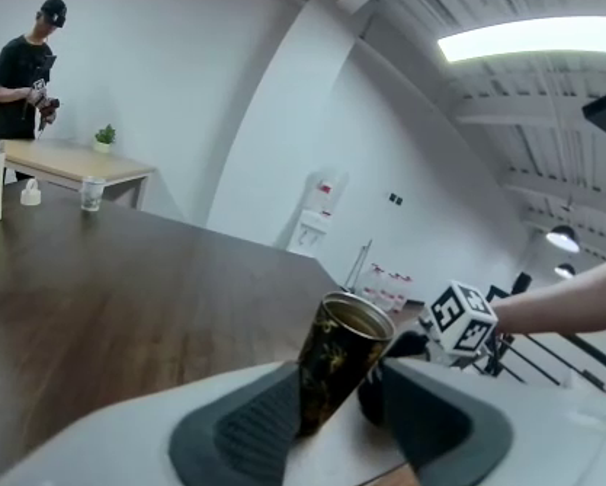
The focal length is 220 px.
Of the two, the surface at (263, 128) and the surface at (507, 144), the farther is the surface at (507, 144).
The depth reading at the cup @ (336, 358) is 0.2 m.
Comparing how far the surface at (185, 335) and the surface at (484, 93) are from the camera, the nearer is the surface at (185, 335).
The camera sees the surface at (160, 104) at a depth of 1.4 m.
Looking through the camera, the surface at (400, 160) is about 2.2 m away.
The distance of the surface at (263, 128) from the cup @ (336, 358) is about 1.7 m.
